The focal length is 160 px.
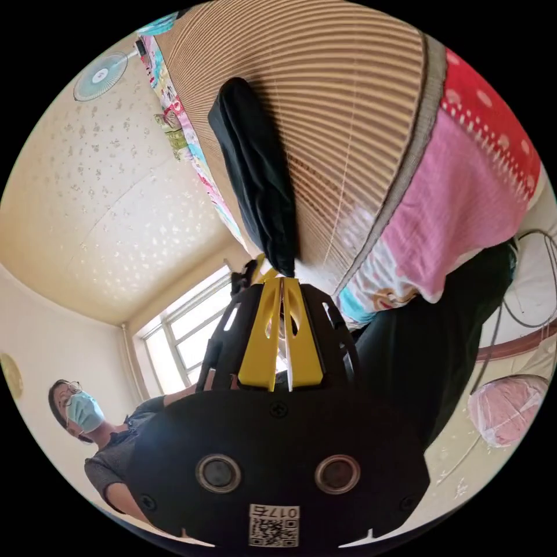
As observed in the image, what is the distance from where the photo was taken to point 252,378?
0.199ft

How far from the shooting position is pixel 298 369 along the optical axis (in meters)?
0.063

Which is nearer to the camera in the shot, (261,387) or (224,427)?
(224,427)

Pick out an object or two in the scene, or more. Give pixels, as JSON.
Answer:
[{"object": "pink net bag", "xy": [507, 409]}, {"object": "masked person", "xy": [81, 412]}, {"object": "patchwork quilt", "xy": [459, 191]}, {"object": "window", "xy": [185, 336]}, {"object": "pants", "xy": [255, 174]}]

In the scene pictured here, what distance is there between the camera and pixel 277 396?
1.90 inches

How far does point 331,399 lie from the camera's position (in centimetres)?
4.6

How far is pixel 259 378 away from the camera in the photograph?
61mm

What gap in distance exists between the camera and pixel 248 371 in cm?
6.3

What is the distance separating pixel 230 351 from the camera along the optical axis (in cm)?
6.9

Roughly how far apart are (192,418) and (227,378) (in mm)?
22

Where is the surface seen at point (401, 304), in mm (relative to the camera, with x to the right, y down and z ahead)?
(110, 17, 123)

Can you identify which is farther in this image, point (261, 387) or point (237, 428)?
point (261, 387)

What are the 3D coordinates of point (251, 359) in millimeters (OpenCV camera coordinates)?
(-12, 32, 67)

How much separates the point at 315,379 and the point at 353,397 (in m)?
0.017

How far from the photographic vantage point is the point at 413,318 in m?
0.121
